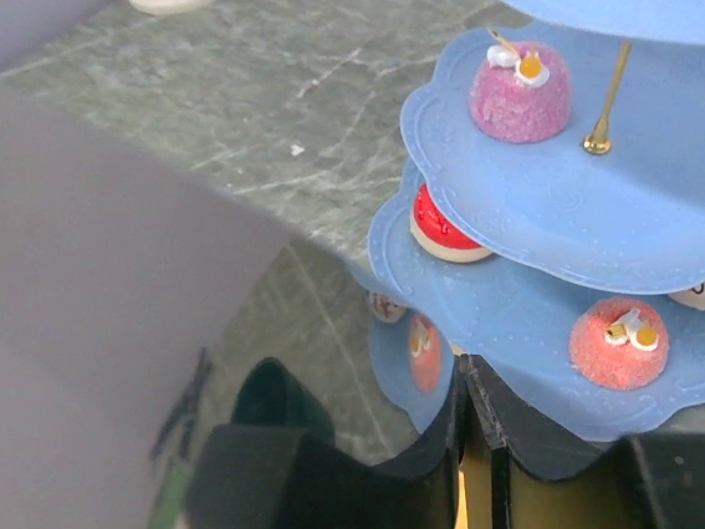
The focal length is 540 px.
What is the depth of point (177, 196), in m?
0.426
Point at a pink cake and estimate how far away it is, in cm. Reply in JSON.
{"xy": [520, 111], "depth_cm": 27.5}
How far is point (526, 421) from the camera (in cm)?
9.3
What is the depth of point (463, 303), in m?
0.353
